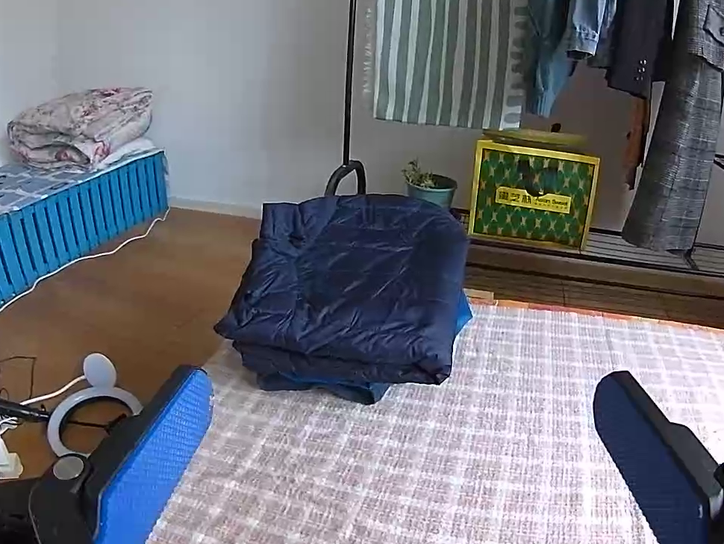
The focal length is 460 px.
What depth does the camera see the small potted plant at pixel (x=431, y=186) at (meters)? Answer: 1.309 meters.
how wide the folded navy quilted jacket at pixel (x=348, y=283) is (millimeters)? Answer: 264 millimeters.
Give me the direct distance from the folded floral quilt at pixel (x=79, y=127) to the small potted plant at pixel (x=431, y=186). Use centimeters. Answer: 143.6 centimeters.
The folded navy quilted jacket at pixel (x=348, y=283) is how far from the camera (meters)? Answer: 0.549 meters.
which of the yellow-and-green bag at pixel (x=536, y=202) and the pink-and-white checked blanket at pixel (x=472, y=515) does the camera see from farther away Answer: The yellow-and-green bag.
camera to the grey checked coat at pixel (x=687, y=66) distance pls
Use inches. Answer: 33.0 inches.
